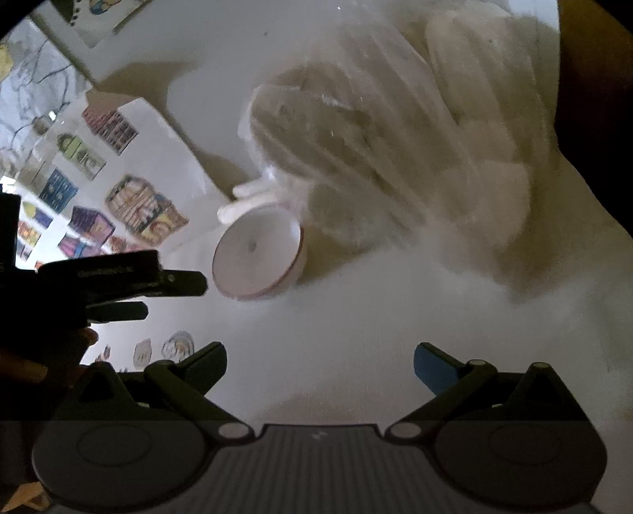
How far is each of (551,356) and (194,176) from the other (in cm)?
35.5

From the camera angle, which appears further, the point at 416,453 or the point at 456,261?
the point at 456,261

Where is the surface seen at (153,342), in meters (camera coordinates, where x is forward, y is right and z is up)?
(0.303, -0.201, -0.083)

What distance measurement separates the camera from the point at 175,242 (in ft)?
1.148

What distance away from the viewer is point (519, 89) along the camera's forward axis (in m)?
0.101

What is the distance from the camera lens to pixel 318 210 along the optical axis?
0.205 m

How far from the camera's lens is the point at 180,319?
29.9 centimetres

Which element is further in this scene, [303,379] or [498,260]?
[303,379]

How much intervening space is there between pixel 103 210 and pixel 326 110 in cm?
30.6

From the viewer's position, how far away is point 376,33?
0.366 ft

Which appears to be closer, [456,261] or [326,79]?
[326,79]

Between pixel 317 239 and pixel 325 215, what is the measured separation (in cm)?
6.1

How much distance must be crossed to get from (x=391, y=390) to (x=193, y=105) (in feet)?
0.935

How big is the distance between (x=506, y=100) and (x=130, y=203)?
0.365 metres

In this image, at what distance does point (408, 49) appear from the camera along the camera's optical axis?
4.25 inches

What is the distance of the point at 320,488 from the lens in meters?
0.039

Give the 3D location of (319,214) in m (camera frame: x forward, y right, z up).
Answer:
(0.208, -0.001, 0.042)

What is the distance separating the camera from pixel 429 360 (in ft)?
0.353

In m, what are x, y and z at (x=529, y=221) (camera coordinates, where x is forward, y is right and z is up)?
(0.122, 0.108, 0.027)

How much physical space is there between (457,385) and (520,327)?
0.437 ft

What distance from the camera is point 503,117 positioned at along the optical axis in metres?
0.105

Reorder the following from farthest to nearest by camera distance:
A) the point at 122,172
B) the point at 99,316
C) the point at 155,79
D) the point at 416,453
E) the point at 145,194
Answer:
the point at 145,194, the point at 122,172, the point at 99,316, the point at 155,79, the point at 416,453

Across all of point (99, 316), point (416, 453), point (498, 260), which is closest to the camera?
point (416, 453)
